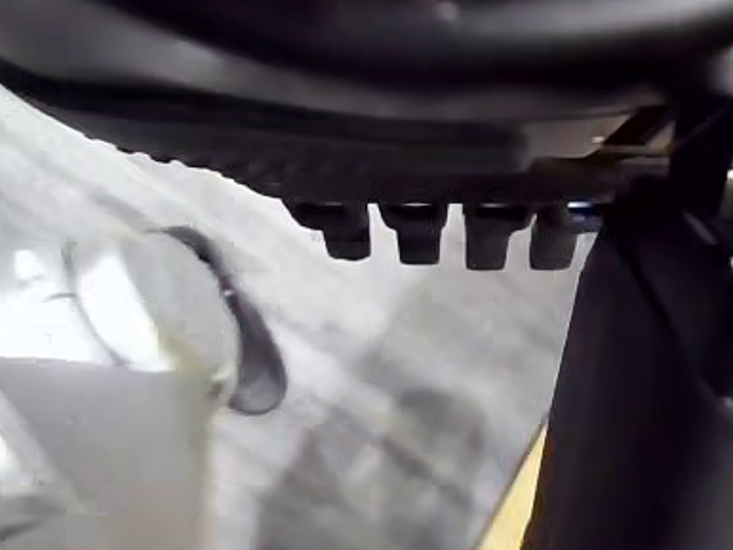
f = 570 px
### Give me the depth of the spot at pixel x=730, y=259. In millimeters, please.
45

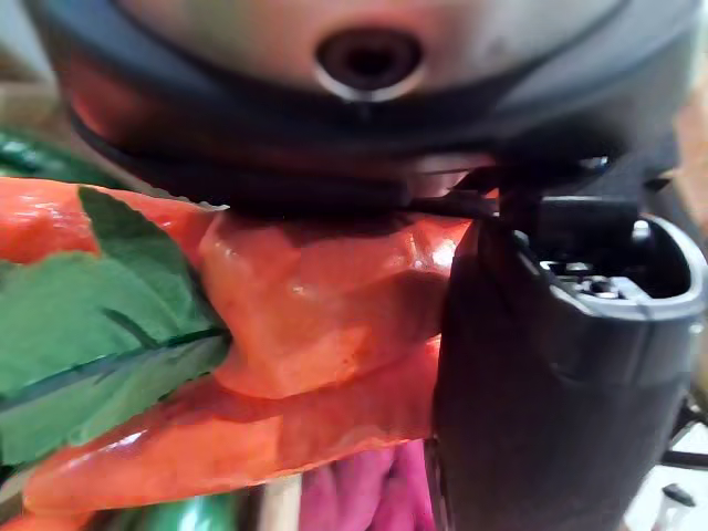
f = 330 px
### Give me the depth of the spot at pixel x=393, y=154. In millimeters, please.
50

